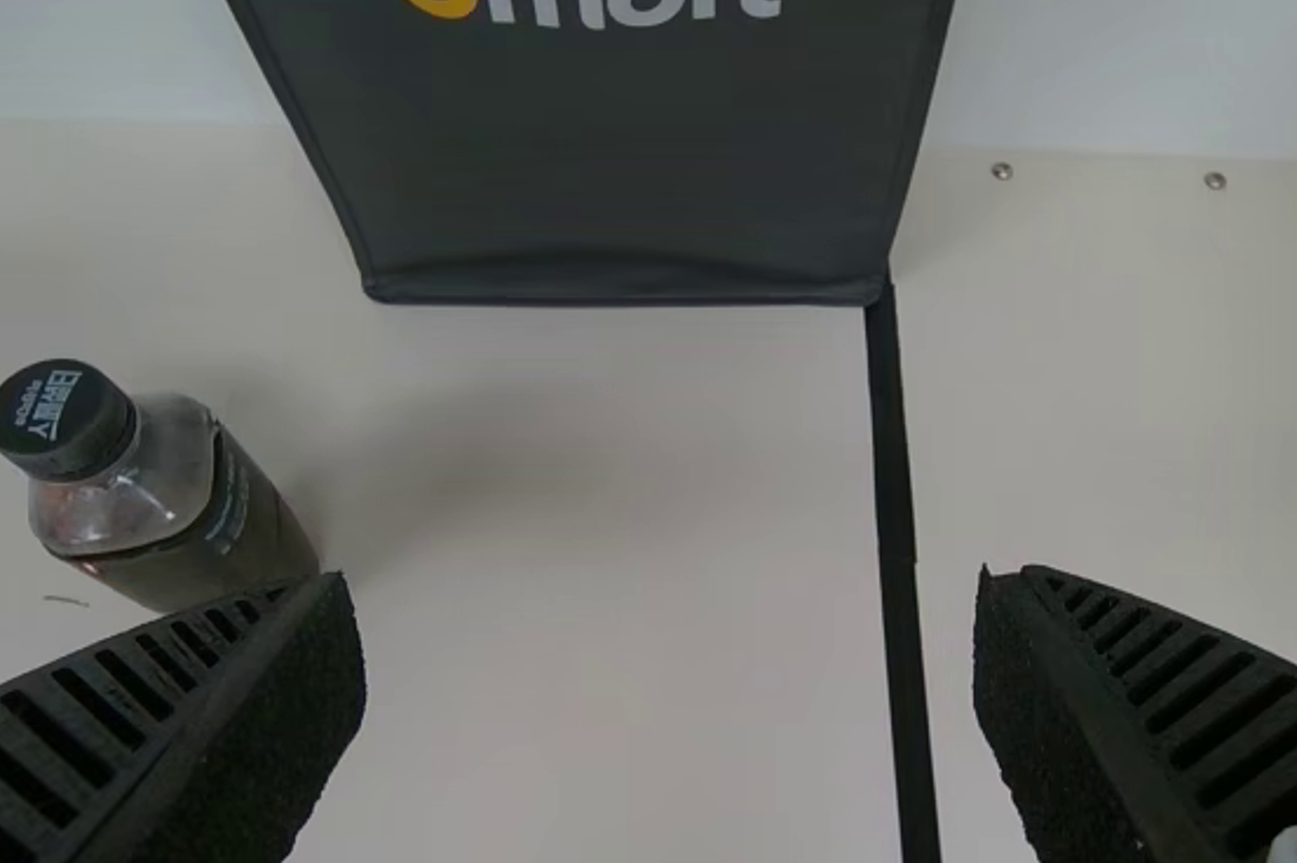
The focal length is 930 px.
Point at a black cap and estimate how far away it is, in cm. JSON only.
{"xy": [62, 420], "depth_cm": 29.8}
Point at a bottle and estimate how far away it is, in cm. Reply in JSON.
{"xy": [146, 495], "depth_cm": 32.6}
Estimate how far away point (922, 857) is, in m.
0.411
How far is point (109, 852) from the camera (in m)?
0.069
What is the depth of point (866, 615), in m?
0.457
